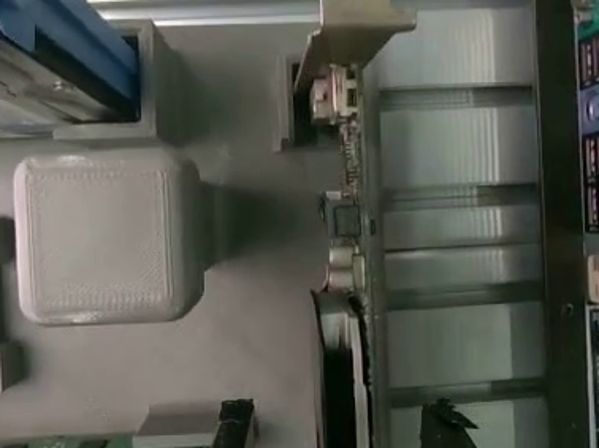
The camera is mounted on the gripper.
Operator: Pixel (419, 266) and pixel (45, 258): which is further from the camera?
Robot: pixel (419, 266)
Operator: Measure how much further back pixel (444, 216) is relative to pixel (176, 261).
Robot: ~14.7 cm
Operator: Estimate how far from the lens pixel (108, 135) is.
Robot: ~20.3 cm
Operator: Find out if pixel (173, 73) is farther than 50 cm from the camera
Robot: nope
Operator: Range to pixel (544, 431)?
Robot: ~24.2 cm
